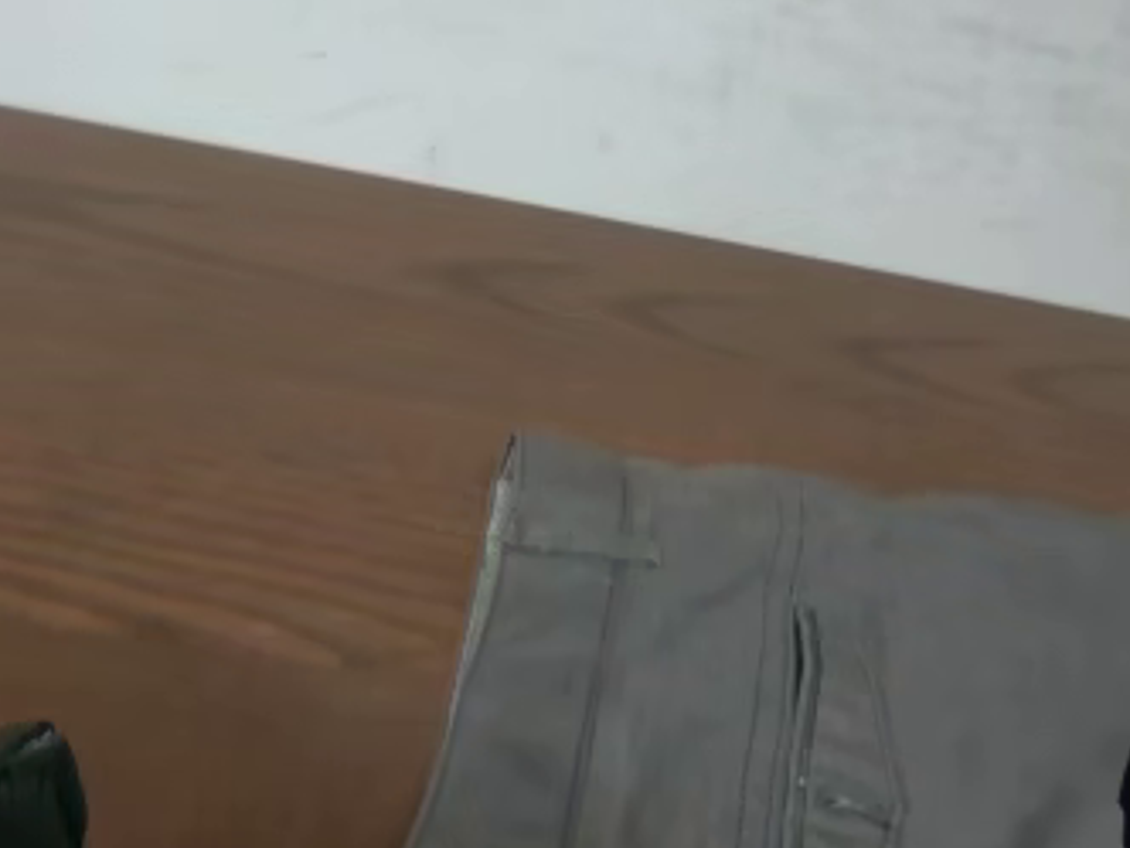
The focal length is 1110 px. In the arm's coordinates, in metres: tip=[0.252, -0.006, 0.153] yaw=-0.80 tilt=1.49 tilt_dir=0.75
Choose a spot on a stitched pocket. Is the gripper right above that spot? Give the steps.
Stitched pocket: pixel (845, 784)
Spot straight below the gripper: below the picture
Offset right in the picture ≈ 0.108 m
Offset up in the picture ≈ 0.147 m
Picture right, in the arm's axes = (cos(yaw), sin(yaw)) = (cos(-0.80), sin(-0.80)) = (0.697, -0.717)
Picture up, in the arm's axes = (-sin(yaw), cos(yaw)) = (0.717, 0.697)
Move = offset right × picture right + offset up × picture up = 0.108 × (0.697, -0.717) + 0.147 × (0.717, 0.697) = (0.181, 0.025) m
Target = tip + move = (0.252, -0.006) + (0.181, 0.025) = (0.433, 0.019) m
Distance to move = √(0.181² + 0.025²) = 0.183 m
Lined up (within 0.02 m)? 0.183 ≥ 0.02, so no
